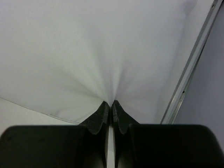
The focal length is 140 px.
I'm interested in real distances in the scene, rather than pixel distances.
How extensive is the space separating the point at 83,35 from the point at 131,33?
0.270ft

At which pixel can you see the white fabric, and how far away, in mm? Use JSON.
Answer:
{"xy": [87, 52], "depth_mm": 233}

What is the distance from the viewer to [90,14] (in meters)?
0.226

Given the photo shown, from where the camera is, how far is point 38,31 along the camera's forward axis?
8.72 inches

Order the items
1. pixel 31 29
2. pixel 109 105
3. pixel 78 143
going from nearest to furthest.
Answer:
pixel 78 143
pixel 109 105
pixel 31 29

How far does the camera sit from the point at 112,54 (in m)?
0.238

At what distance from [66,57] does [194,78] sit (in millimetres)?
289

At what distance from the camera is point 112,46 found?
23.8 centimetres

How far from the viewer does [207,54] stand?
1.032 feet

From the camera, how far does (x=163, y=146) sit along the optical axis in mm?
30

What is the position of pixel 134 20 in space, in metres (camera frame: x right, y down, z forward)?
(0.043, -0.114, 0.241)

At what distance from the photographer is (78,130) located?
0.033m

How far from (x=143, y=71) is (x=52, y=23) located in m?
0.176

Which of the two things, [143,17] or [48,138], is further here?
[143,17]

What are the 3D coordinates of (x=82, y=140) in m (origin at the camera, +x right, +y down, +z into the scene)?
(-0.007, 0.013, 0.032)

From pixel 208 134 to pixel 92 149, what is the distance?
3.3 cm

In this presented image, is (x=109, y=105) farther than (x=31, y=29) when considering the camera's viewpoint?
No

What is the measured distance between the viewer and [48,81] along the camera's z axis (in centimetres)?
22.9
